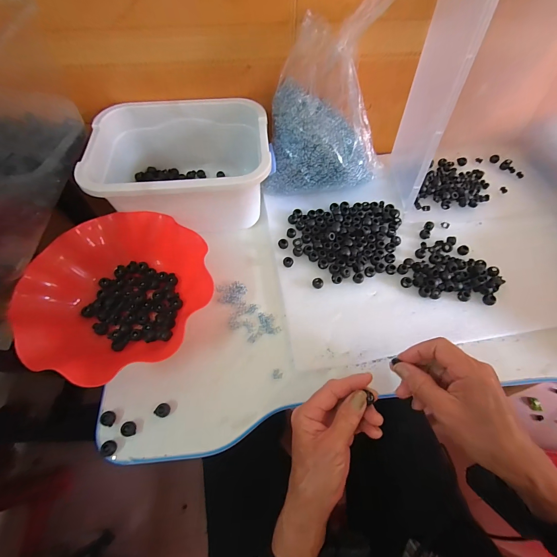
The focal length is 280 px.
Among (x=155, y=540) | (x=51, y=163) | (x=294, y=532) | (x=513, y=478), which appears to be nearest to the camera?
(x=513, y=478)

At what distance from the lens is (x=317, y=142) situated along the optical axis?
425mm

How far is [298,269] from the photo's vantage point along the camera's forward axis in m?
0.422

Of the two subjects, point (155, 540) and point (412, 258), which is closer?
point (412, 258)

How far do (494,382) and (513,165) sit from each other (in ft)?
1.610

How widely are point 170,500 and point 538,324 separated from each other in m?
0.989

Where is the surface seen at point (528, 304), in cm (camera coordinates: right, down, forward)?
(35.0, 3.6, 39.6)

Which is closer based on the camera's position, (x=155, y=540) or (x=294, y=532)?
(x=294, y=532)

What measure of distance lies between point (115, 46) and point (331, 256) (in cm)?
41.2

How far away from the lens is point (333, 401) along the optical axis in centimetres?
30.2

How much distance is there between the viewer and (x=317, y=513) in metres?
0.267

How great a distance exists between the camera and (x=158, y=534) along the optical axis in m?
0.780

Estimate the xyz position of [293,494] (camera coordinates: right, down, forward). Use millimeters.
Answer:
(14, 207, 271)

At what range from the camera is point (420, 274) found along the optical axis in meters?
0.413

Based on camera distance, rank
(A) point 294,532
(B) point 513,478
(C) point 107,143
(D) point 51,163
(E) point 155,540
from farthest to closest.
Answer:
(E) point 155,540 → (C) point 107,143 → (D) point 51,163 → (A) point 294,532 → (B) point 513,478

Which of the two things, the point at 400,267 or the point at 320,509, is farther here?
the point at 400,267

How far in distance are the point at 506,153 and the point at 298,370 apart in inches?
22.46

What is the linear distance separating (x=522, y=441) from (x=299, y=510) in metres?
0.202

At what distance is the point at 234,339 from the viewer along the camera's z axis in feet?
1.241

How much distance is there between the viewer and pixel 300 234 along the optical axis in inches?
17.55

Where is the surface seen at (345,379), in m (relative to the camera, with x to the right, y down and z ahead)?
(0.074, 0.111, 0.310)

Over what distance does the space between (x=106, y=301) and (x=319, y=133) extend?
15.32 inches

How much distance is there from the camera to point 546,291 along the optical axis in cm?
40.2
